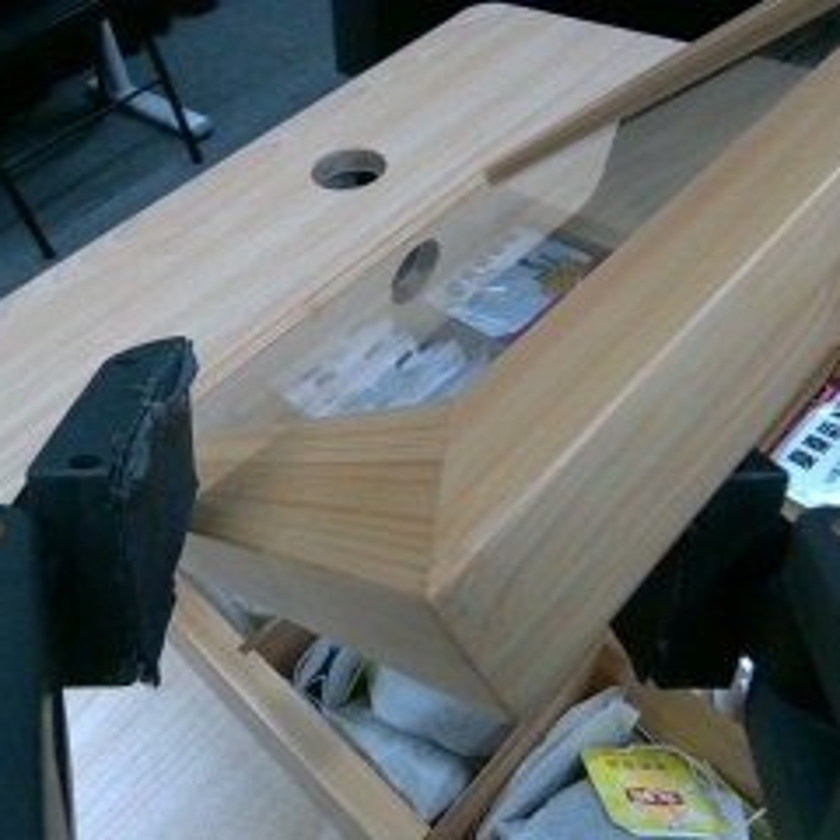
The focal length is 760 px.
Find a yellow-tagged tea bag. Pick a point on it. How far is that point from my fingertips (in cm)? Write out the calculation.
Where the fingertips would meet: at (386, 434), depth ~ 11.2 cm
Yellow-tagged tea bag: at (645, 782), depth ~ 19.6 cm
Forward = object depth - fingertip depth = 19.6 - 11.2 = 8.4 cm
Right of the fingertips ~ 7.5 cm
Down from the fingertips ~ 9.2 cm
Straight-line distance = sqrt(forward**2 + right**2 + down**2) = sqrt(8.4**2 + 7.5**2 + 9.2**2) = 14.5 cm
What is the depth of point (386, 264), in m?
0.313
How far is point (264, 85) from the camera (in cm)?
207.1
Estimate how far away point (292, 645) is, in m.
0.223
